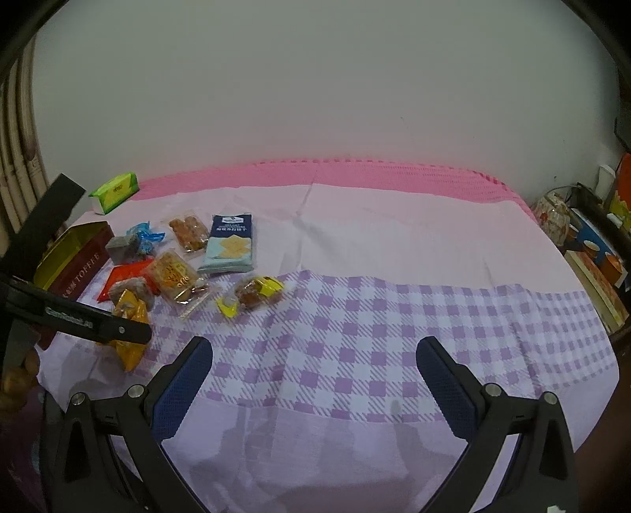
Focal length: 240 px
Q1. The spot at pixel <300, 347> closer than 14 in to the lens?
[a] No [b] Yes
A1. [b]

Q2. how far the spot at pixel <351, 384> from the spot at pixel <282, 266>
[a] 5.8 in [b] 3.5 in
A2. [a]

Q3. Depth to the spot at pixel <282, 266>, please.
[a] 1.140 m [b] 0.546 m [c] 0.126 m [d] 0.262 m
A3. [d]

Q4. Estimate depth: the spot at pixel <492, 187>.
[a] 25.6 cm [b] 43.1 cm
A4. [b]

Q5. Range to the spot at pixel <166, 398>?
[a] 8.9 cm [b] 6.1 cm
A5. [b]

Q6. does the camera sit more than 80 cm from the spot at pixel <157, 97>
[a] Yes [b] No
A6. [b]

